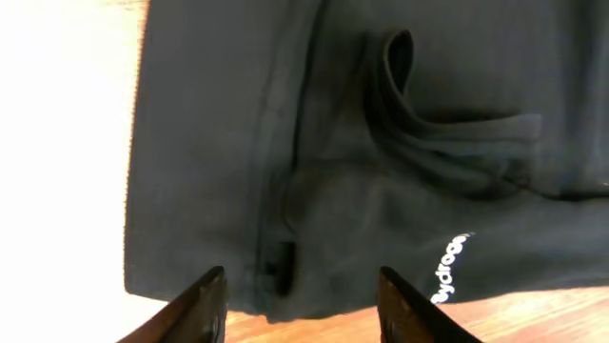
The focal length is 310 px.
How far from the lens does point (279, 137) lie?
154mm

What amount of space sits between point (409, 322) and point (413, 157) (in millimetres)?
127

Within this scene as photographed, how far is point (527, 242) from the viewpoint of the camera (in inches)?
9.17

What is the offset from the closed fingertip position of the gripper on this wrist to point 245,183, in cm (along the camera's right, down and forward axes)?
(-2.9, -2.8, 6.0)

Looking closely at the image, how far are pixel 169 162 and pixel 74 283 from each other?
7.6 centimetres

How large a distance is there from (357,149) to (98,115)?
4.86 inches

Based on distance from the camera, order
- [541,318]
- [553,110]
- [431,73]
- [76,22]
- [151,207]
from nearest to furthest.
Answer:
[76,22], [151,207], [431,73], [553,110], [541,318]

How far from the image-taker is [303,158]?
0.534 ft

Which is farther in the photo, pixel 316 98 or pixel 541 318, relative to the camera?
pixel 541 318

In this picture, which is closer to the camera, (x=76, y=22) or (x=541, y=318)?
(x=76, y=22)

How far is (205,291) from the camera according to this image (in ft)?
0.246

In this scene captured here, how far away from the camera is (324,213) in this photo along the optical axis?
0.168m

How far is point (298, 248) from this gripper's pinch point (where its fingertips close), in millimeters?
76

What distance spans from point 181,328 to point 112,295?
0.121 meters

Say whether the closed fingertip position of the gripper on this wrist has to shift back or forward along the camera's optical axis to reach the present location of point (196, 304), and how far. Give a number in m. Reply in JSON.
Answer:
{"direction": "back", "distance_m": 0.026}

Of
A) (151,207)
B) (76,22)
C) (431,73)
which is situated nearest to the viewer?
(76,22)

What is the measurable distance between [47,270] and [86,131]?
2.72 inches

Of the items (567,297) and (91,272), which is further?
(567,297)

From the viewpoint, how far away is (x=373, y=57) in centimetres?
15.9

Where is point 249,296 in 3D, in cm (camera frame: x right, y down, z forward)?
(-3.0, 6.8, 17.0)

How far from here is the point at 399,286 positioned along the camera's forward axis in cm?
7.8

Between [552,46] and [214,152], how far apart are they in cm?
21.7

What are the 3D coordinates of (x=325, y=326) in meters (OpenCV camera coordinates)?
(0.014, 0.100, 0.200)

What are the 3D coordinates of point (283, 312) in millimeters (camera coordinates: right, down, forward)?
(-13, 82, 179)

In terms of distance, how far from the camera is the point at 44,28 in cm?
11.9

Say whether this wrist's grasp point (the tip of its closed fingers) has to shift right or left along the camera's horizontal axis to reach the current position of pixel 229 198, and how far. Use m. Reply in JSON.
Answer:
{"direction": "left", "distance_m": 0.037}

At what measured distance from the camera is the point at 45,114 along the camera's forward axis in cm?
12.6
